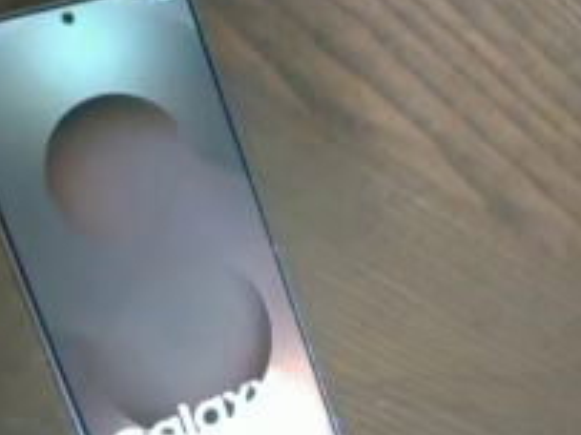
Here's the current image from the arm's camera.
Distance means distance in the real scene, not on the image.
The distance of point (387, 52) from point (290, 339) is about 10.9 cm.
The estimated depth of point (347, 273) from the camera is 32.3 cm.
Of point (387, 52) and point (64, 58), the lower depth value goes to point (64, 58).
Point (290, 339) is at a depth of 30.1 cm.
